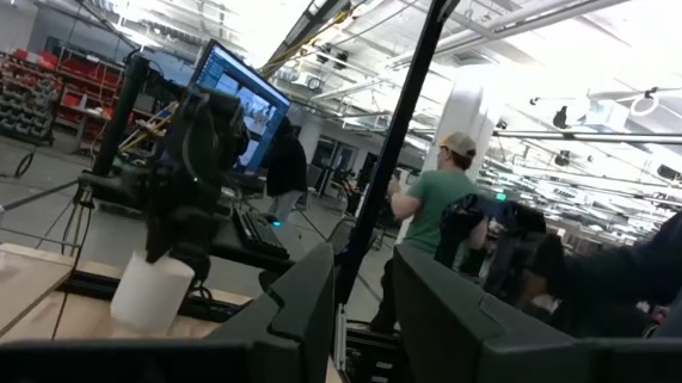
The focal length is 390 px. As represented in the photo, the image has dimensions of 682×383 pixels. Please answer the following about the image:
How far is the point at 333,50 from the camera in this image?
14.485 feet

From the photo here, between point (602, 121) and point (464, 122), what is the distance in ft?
4.402

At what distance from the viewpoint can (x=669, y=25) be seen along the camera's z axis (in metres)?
2.514

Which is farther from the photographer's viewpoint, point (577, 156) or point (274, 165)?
point (577, 156)

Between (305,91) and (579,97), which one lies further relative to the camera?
(305,91)

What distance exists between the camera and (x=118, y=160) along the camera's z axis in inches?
43.10

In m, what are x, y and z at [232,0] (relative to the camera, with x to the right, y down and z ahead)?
(-1.131, -1.983, 3.959)

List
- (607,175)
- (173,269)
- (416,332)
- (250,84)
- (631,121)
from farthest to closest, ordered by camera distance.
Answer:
(607,175) > (631,121) > (250,84) > (173,269) > (416,332)

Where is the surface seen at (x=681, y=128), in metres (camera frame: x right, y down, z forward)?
(2.875, -0.535, 3.328)

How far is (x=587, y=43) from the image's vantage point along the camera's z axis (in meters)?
2.969

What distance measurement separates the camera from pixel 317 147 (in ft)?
15.158

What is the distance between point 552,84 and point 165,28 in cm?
395.9

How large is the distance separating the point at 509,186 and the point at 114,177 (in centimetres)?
439.0

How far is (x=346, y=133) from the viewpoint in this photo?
15.221 feet

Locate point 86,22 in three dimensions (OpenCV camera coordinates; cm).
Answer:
(-255.5, -170.2, 376.3)

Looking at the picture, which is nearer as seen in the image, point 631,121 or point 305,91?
point 631,121

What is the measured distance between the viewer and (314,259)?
9.3cm

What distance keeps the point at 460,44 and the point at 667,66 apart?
1.488m

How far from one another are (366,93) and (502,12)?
198.2 cm

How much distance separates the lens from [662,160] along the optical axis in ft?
12.998

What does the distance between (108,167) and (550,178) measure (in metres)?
4.558

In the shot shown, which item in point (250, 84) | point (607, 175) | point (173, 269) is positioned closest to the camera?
point (173, 269)

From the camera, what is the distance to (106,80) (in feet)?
12.209
